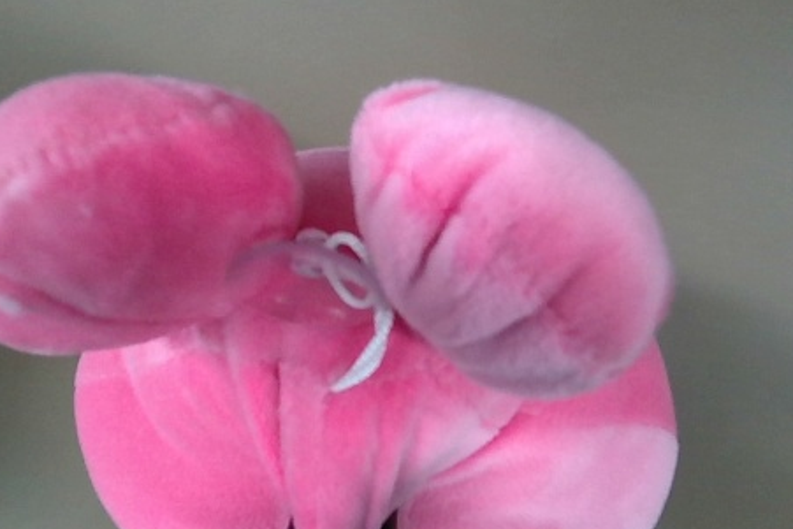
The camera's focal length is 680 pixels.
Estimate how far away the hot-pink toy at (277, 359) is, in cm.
16.4
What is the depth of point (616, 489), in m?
0.173
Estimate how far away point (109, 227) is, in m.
0.133
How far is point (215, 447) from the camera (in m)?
0.158
